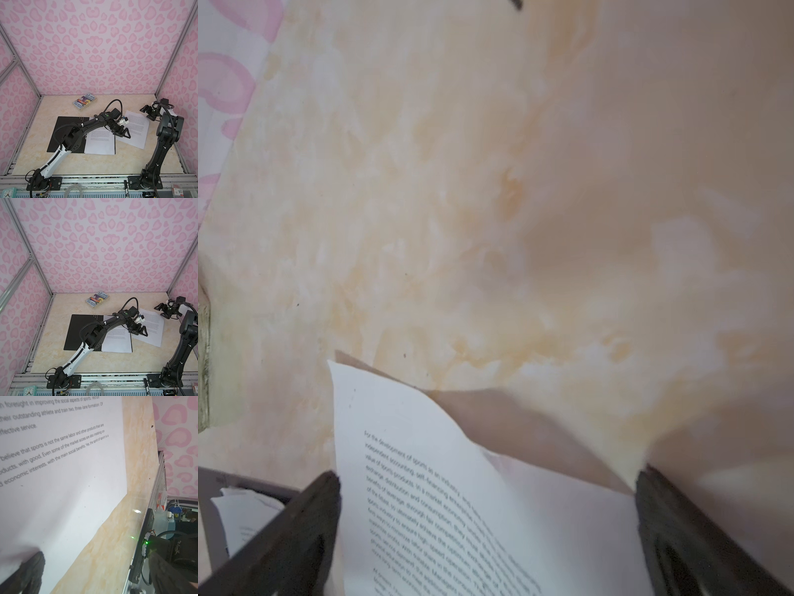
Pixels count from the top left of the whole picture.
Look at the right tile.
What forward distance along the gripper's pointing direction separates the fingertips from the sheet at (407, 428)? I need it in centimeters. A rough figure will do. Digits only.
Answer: 5
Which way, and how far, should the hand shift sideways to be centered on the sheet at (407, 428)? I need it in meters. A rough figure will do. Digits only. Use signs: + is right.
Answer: -0.03
